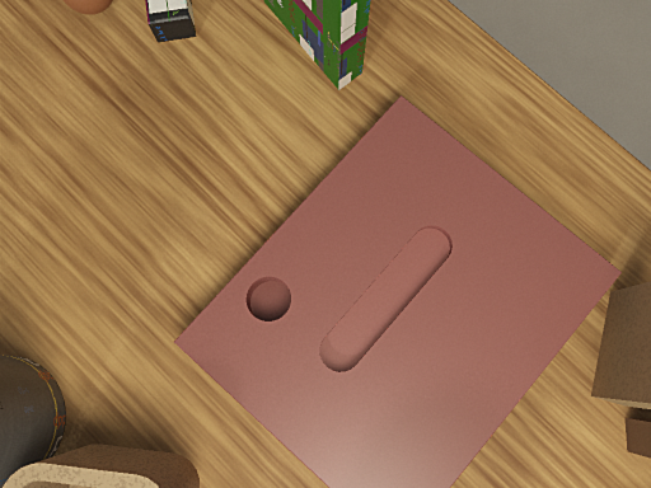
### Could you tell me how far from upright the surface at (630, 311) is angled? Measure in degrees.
0 degrees

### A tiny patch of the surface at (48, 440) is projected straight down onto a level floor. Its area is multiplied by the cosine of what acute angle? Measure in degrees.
90 degrees

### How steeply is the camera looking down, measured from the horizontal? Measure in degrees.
78 degrees

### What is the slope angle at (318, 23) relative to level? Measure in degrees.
90 degrees

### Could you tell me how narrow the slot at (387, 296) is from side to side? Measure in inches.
0.8 inches

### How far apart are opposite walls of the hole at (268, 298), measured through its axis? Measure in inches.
0.9 inches

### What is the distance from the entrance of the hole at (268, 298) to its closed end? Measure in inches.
0.6 inches

